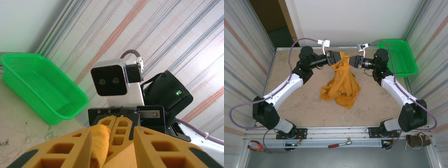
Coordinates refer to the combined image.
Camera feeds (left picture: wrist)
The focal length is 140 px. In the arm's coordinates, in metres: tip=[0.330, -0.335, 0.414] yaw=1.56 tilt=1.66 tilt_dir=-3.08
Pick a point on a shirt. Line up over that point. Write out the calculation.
Shirt: pixel (98, 140)
Going straight down, the gripper lands at: (97, 147)
Error right in the picture ≈ 0.002 m
Error up in the picture ≈ 0.010 m
Picture right, in the arm's axes = (cos(yaw), sin(yaw)) = (cos(1.56), sin(1.56)) = (0.011, 1.000)
Picture up, in the arm's axes = (-sin(yaw), cos(yaw)) = (-1.000, 0.011)
Move = error right × picture right + error up × picture up = 0.002 × (0.011, 1.000) + 0.010 × (-1.000, 0.011) = (-0.010, 0.002) m
Goal = tip + move = (0.330, -0.335) + (-0.010, 0.002) = (0.320, -0.333) m
Distance to move = √((-0.010)² + 0.002²) = 0.010 m
Lined up to begin with (within 0.02 m)? 0.010 < 0.02, so yes
